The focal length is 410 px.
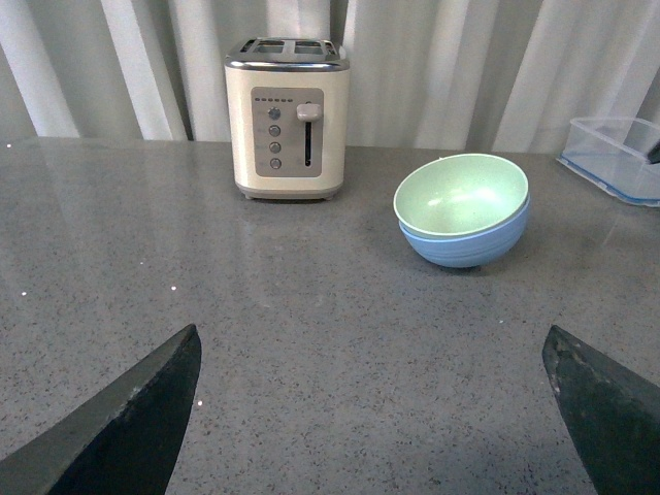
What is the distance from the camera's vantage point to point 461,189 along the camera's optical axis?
1.591 ft

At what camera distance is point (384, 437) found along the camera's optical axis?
0.276 meters

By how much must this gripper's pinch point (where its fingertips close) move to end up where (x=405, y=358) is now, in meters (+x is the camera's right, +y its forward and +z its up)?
(0.053, 0.234, -0.064)

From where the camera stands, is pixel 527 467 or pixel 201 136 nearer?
pixel 527 467

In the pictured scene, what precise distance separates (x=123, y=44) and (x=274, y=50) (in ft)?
1.022

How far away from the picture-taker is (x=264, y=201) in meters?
0.572

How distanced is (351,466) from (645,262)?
43.2cm

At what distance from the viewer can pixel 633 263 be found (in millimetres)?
471

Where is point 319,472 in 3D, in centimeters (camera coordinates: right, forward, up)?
(-0.7, 25.4, -13.6)

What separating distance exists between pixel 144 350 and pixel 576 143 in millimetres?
756

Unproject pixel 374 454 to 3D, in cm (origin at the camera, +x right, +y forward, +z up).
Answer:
(2.9, 26.6, -13.0)

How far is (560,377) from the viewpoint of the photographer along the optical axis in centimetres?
9.4

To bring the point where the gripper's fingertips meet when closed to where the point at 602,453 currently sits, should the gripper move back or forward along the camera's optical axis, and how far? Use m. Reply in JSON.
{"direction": "back", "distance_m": 0.020}

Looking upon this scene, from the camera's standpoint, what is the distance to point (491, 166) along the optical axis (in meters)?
0.451

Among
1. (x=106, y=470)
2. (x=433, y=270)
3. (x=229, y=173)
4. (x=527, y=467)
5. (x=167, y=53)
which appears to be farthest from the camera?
(x=167, y=53)

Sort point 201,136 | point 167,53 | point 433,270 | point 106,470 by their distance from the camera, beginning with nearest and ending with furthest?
point 106,470 < point 433,270 < point 167,53 < point 201,136

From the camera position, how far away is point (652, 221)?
566 mm

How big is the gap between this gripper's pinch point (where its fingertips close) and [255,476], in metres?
0.196

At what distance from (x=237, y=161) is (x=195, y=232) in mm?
110

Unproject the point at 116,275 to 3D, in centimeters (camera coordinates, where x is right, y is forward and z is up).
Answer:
(-21.8, 41.8, -2.3)

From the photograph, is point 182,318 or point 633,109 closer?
point 182,318

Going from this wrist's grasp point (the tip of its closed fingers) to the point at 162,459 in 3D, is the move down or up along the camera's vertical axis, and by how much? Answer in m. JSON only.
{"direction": "down", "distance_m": 0.020}

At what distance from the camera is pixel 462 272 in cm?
44.1

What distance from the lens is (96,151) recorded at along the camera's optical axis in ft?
2.369

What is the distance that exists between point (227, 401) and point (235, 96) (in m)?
0.351

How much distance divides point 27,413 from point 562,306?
456 millimetres

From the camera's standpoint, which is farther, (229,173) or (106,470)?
(229,173)
